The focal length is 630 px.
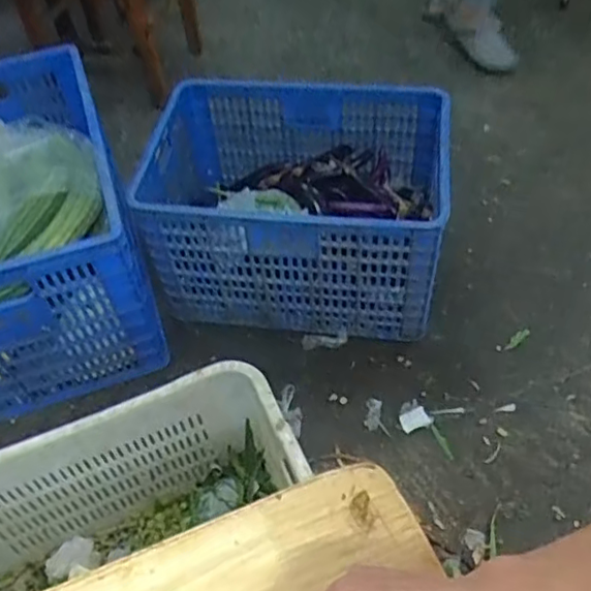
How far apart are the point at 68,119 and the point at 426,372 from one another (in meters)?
1.007

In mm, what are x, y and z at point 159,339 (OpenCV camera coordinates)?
(-295, 95, 1369)

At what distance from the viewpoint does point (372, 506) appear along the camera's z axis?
1.292 ft

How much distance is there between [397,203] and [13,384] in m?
0.902

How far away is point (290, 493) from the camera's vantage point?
40.2 cm

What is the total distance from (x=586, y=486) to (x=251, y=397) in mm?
637

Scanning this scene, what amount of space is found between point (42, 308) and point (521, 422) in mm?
928

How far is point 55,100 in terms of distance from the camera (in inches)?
57.94

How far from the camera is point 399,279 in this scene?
48.85 inches

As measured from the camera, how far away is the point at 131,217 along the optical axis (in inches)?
47.68

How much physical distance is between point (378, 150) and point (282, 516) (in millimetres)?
1224

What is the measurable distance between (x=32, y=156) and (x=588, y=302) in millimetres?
1226

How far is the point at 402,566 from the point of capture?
1.226 feet

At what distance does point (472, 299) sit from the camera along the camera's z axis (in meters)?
1.483

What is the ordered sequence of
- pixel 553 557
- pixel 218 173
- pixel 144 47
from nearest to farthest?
1. pixel 553 557
2. pixel 218 173
3. pixel 144 47

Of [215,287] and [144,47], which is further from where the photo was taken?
[144,47]

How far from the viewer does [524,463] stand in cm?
117.9

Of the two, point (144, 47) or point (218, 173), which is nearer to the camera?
point (218, 173)

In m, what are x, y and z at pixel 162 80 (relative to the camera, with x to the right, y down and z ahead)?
(-0.407, -0.660, 1.931)

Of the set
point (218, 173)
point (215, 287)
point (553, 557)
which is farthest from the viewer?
point (218, 173)

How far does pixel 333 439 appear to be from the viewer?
1.251 m

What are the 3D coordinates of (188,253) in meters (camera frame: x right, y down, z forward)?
(-0.216, -0.084, 1.272)
